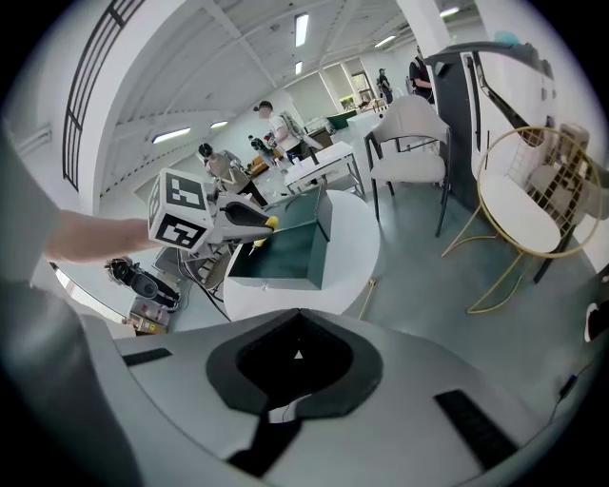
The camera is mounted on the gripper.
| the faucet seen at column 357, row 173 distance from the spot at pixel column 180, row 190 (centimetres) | Not in frame |
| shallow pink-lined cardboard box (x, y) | No shallow pink-lined cardboard box in view |
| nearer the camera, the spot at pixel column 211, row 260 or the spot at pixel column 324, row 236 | spot at pixel column 324, row 236 |
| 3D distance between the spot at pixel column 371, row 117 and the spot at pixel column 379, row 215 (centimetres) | 334.0 |
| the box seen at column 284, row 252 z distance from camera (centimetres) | 29.7 |
